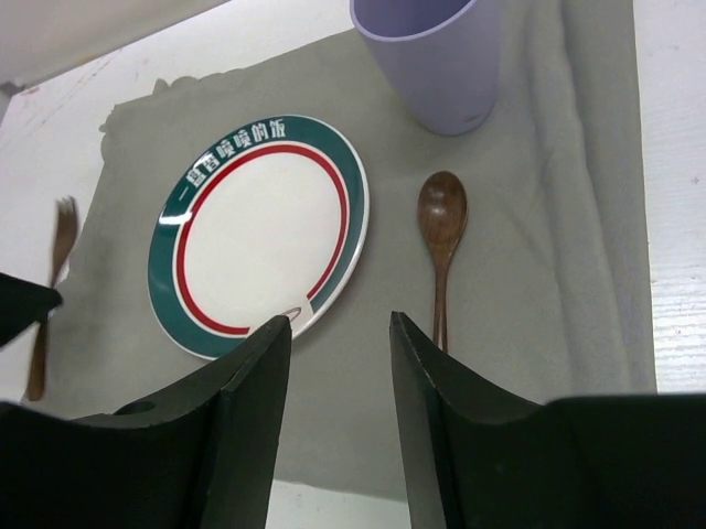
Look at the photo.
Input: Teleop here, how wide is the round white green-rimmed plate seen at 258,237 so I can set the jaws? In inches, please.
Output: 7.7
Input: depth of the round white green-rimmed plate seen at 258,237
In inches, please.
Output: 13.5
